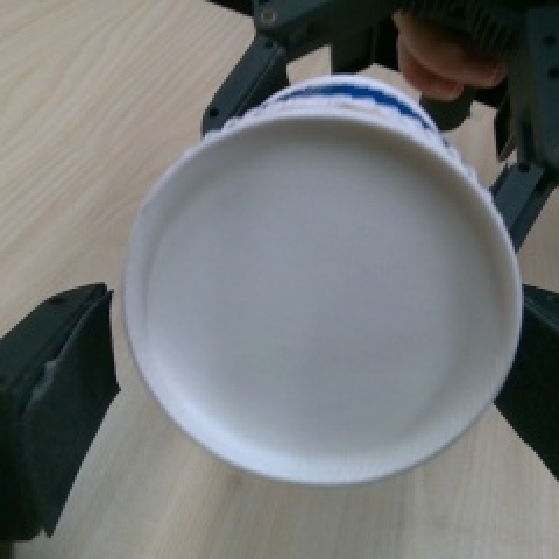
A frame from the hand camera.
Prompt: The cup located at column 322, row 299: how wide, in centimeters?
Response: 5.8

